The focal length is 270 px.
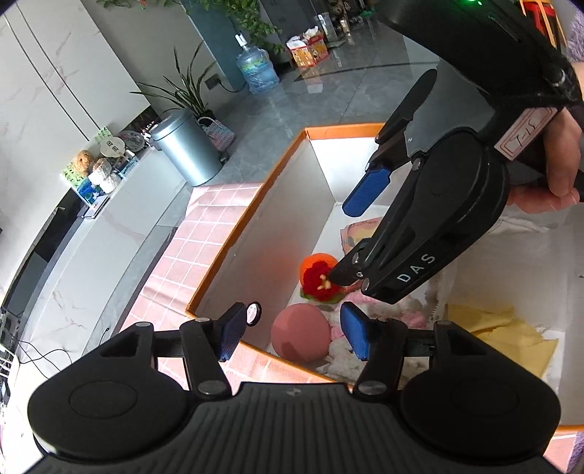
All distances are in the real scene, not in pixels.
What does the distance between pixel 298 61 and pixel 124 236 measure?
2.084 meters

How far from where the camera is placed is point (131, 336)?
7.7 centimetres

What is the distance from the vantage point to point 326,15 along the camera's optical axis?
2.420 metres

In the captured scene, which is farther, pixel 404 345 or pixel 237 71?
pixel 237 71

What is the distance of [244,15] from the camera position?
66.59 inches

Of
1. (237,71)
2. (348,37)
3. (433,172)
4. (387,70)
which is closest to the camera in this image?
(433,172)

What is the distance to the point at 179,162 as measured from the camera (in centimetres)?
130.5

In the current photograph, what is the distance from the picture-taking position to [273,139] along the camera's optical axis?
141.0 centimetres

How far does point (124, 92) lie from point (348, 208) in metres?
1.739

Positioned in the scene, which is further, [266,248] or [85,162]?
[85,162]

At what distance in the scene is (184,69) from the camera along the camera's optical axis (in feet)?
5.124

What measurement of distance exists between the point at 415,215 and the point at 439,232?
0.013m

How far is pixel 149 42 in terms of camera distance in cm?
126.8

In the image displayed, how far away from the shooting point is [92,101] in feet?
3.545

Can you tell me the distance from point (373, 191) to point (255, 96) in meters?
2.182

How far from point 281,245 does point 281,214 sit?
2.8 cm

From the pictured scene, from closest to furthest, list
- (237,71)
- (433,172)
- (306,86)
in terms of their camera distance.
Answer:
1. (433,172)
2. (306,86)
3. (237,71)

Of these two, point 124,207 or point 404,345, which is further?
point 124,207

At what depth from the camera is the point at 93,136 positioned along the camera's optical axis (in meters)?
1.144

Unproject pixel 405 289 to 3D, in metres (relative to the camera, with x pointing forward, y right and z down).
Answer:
(0.108, 0.048, 0.020)

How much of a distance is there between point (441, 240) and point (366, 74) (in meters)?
1.952

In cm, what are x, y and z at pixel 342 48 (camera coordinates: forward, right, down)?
(221.2, 50.1, -198.7)

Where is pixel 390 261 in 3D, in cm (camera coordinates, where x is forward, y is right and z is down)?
(10.5, 3.9, 0.7)
